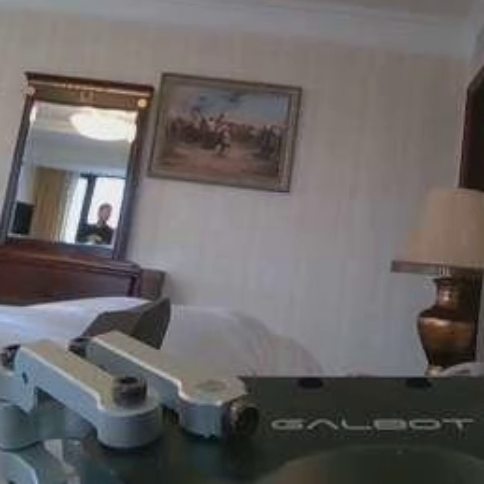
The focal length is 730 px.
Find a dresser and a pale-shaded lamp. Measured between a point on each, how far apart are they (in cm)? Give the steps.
Dresser: at (2, 275), depth ≈ 353.3 cm
Pale-shaded lamp: at (455, 243), depth ≈ 257.5 cm
Difference across the image ≈ 201.8 cm
Depth difference = 353.3 − 257.5 = 95.8 cm
Distance = √(difference across the image² + depth difference²) = √(201.8² + 95.8²) = 223.4 cm
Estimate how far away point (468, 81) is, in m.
4.126
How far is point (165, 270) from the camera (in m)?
3.986
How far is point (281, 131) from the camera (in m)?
4.109
